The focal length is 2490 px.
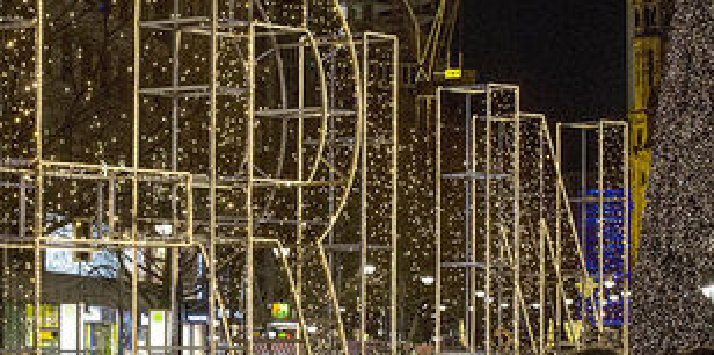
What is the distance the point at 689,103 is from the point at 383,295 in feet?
61.2

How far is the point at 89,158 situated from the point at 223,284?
183 inches

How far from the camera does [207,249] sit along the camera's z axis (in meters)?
18.6

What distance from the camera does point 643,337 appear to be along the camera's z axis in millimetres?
48228

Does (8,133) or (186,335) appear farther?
(186,335)

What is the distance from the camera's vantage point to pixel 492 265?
2651 cm

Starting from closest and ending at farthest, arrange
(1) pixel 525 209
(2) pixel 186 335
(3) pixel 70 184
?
(1) pixel 525 209
(3) pixel 70 184
(2) pixel 186 335

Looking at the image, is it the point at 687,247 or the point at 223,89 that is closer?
the point at 223,89

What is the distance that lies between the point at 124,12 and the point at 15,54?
70.6 ft

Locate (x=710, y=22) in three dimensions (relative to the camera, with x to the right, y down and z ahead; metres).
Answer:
(7.16, -3.15, 50.87)

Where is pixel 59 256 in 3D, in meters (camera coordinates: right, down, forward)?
(-8.11, 2.14, 67.50)

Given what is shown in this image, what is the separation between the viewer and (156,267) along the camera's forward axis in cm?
5175

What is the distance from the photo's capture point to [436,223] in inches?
997

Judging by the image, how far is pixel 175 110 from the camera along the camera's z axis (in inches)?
780

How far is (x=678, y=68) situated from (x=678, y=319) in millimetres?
5629

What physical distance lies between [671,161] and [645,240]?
5.32 feet

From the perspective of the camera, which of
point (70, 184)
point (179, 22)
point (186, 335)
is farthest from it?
point (186, 335)

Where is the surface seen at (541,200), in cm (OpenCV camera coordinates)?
(208, 26, 2824)

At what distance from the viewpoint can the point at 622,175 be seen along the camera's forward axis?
30.5 m

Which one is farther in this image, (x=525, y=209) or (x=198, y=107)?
(x=198, y=107)

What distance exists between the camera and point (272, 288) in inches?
2556

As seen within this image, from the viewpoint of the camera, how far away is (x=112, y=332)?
6826 centimetres

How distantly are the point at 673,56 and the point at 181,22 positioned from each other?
33413 millimetres
